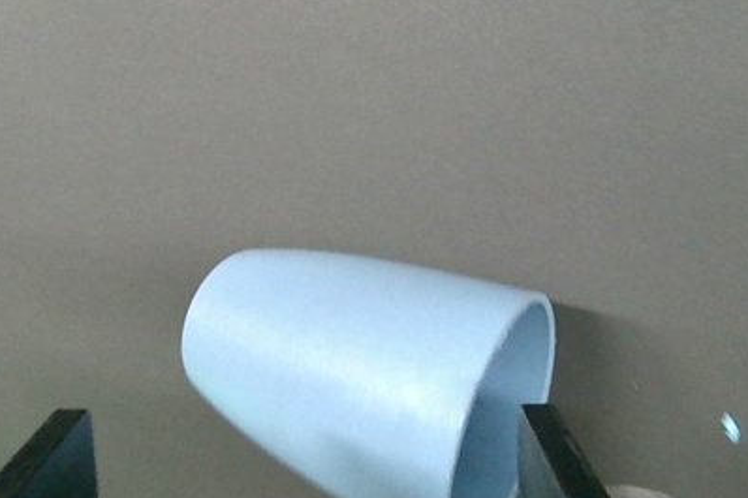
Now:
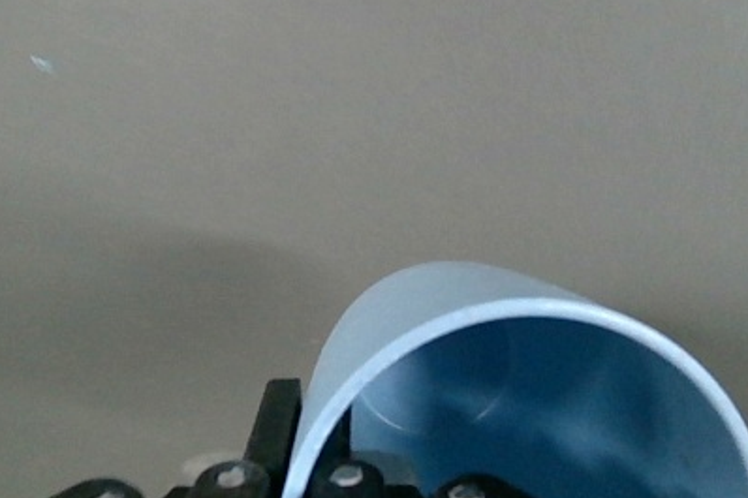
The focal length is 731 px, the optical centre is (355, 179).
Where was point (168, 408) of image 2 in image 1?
[56, 186]
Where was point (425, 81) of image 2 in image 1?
out of view
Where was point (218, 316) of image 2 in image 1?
[88, 81]
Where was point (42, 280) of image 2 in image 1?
out of view
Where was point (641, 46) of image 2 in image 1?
out of view
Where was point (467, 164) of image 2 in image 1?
out of view
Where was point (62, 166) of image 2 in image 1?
out of view
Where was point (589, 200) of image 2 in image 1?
out of view
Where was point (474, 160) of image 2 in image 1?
out of view
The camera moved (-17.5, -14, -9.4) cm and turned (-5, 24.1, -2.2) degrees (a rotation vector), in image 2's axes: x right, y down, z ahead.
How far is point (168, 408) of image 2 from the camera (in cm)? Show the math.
Match in image 1: (56, 186)
Lens distortion: small
Corrected for the turn = (56, 186) rotated by (5, -24.1, 2.2) degrees = (-413, 90)
Shift in x = -413 - 168 = -581 px
Pixels from centre = -413 - 355 = -768 px
Depth = (focal length * move right - pixels from centre * move ahead) / shift = (731 * (-17.5) - (-768) * (-9.4)) / (-581) = (-12792.5 - 7219.2) / (-581) = -20011.7 / (-581) = 34.4 cm
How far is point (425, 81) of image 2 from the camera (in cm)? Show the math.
Match in image 1: out of view, so can't triangulate
Estimated depth: about 31.8 cm
